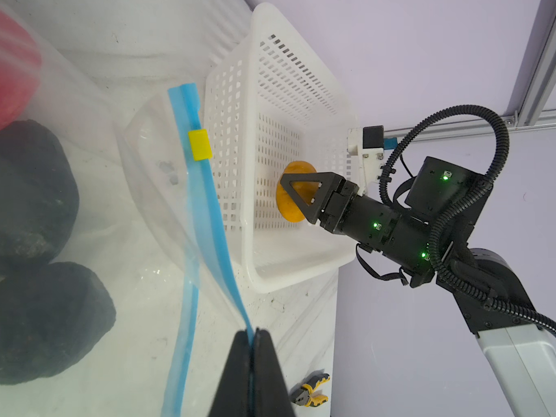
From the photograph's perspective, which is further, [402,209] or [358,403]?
[358,403]

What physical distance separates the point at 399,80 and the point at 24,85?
0.606 meters

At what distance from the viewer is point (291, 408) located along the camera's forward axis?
68 mm

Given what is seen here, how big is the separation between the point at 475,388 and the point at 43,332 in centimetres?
80.1

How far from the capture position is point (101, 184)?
0.733 ft

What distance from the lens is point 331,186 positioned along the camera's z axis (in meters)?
0.352

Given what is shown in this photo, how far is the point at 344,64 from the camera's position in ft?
1.760

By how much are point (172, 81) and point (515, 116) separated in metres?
0.733

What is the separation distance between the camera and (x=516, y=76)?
54.3cm

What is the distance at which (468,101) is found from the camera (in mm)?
628

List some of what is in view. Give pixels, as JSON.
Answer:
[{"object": "zipper", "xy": [210, 205]}]

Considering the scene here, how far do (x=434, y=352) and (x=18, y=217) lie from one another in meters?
0.809

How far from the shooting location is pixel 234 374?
75 mm

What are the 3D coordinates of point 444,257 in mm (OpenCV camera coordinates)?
(176, 47, 313)

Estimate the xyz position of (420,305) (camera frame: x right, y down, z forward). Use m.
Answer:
(0.342, 0.218, 0.720)

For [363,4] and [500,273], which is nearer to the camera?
[500,273]

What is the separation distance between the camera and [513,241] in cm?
65.8

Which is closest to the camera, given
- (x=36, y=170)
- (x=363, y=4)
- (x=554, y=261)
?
(x=36, y=170)
